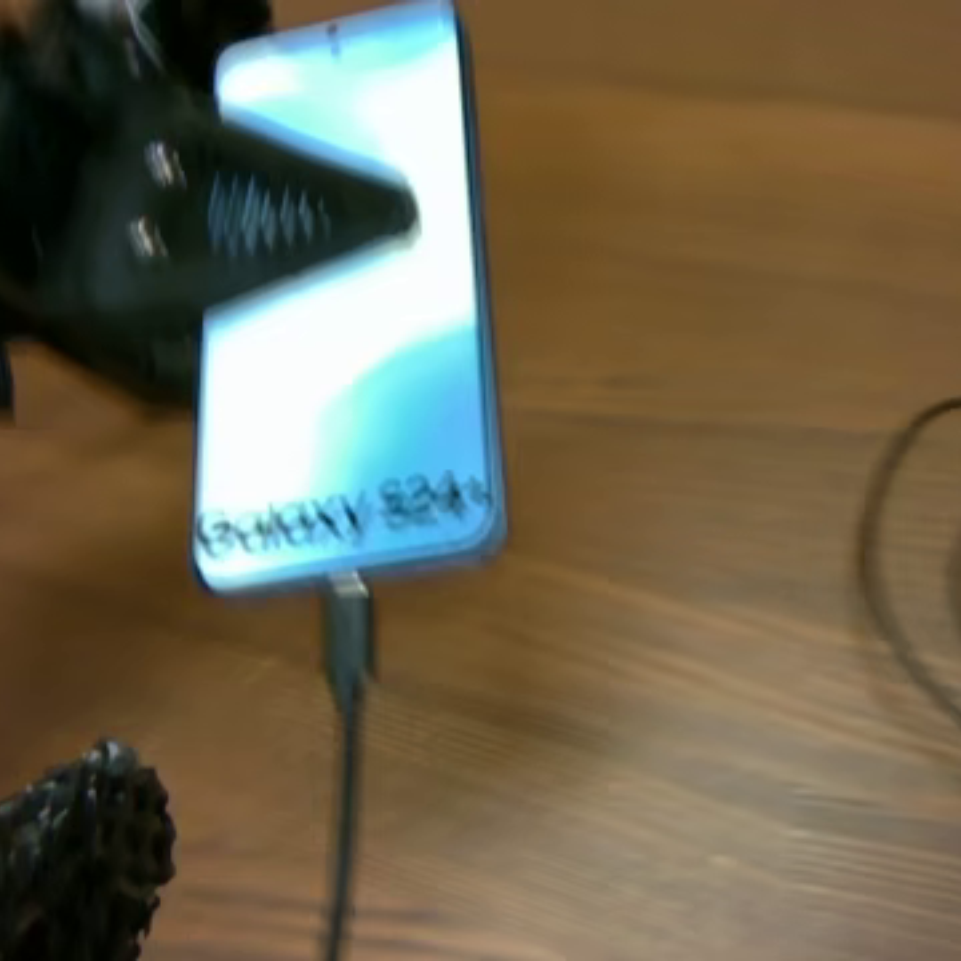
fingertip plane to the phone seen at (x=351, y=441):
11.9 centimetres
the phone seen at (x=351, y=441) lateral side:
left
